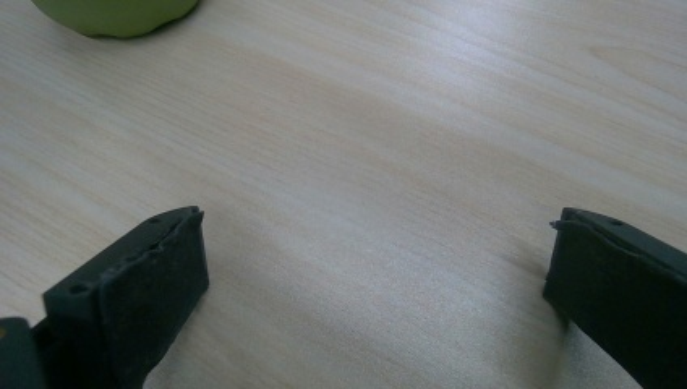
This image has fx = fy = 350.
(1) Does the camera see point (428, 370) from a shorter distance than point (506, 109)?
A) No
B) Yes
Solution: B)
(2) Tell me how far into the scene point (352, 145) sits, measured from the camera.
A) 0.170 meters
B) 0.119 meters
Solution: B)
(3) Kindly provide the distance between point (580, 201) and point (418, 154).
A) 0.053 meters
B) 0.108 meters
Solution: A)
